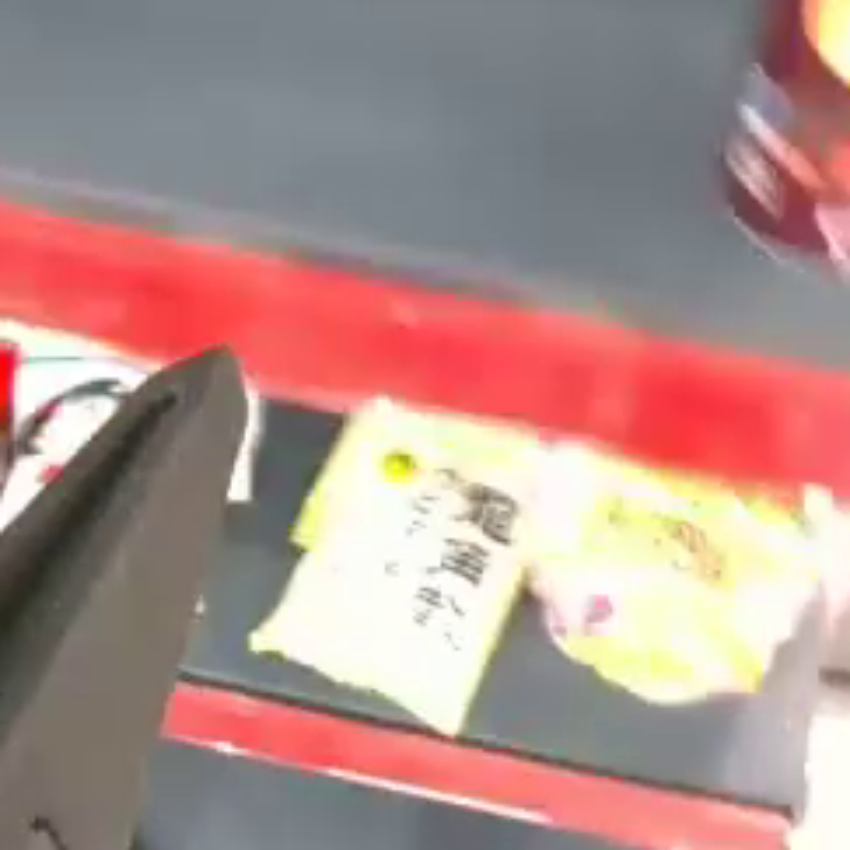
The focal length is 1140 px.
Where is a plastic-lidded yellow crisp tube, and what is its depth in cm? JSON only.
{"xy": [397, 603], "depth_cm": 68.0}
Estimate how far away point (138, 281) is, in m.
0.32
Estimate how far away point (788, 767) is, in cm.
66.5
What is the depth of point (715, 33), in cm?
38.0
